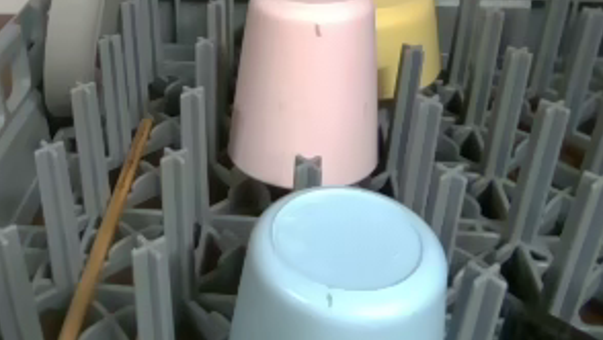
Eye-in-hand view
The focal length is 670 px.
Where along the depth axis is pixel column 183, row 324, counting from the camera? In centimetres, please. 30.1 cm
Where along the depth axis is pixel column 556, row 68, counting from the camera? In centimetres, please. 50.3 cm
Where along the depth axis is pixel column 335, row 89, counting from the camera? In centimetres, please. 30.3 cm
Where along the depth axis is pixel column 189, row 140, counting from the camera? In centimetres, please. 31.2 cm
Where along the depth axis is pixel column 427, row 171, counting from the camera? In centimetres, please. 33.1 cm
